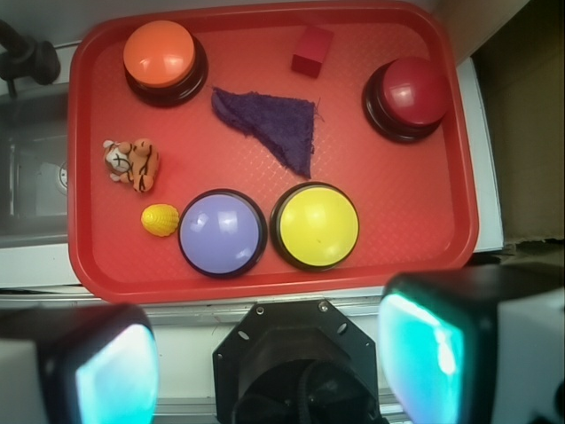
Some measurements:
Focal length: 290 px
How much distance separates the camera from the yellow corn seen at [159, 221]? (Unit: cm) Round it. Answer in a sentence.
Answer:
The picture puts the yellow corn seen at [159, 221] at a depth of 27 cm.
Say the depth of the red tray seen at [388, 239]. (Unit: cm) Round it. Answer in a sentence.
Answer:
The distance between the lens and the red tray seen at [388, 239] is 30 cm.
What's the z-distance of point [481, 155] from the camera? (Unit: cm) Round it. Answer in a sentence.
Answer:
The distance between the lens and point [481, 155] is 34 cm.
